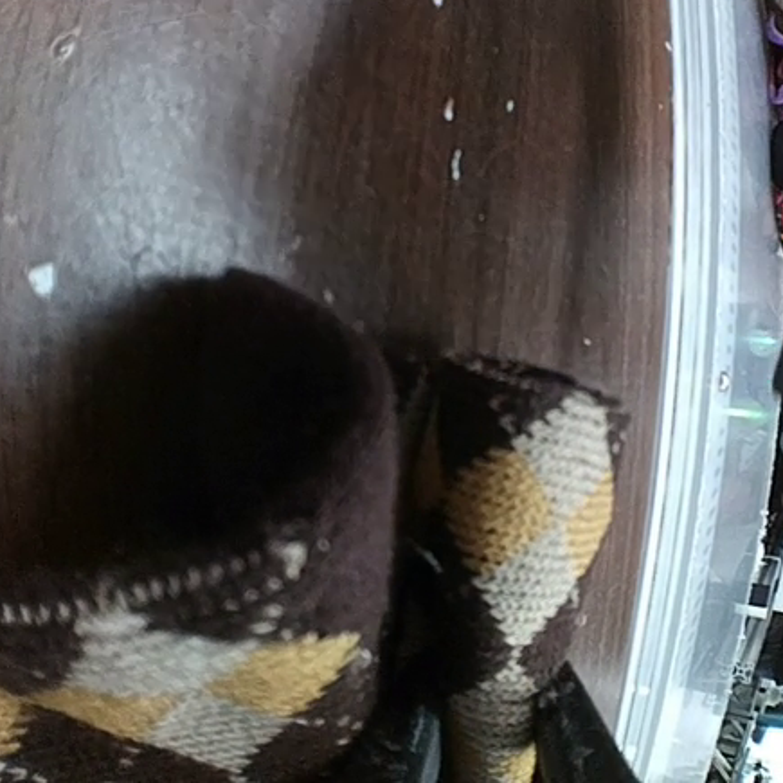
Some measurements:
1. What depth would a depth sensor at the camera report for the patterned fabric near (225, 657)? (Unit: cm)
4.4
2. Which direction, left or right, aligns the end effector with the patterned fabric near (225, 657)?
left
